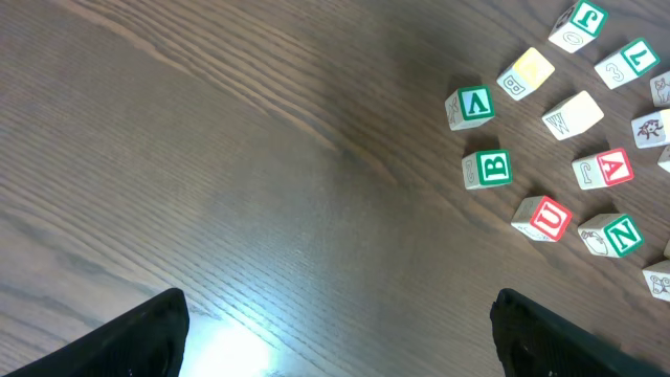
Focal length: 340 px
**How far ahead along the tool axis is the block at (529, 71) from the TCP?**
25.3 centimetres from the fingertips.

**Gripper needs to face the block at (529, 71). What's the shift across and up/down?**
Jog 17.5 centimetres right and 3.3 centimetres up.

